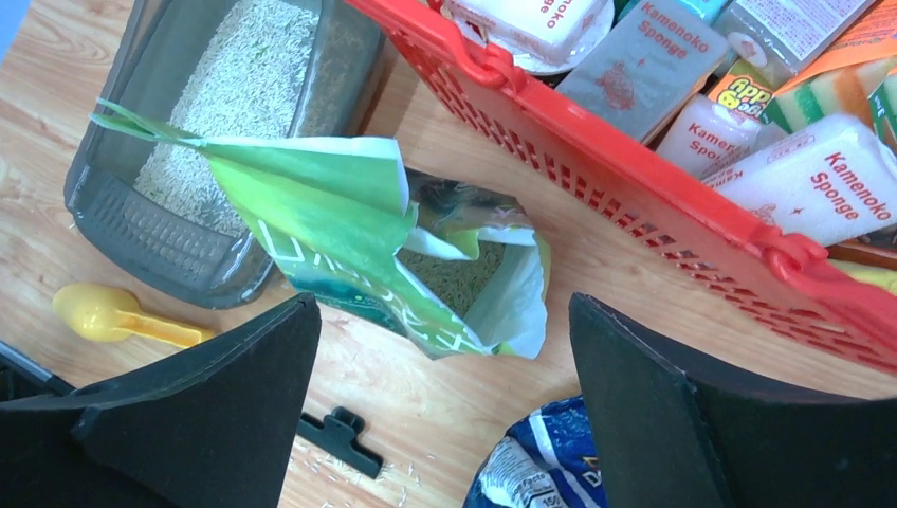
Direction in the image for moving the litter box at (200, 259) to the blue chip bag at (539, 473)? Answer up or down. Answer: down
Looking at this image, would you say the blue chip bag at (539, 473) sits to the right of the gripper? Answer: Yes.
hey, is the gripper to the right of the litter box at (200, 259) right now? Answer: Yes.
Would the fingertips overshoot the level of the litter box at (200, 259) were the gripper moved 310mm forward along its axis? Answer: Yes.
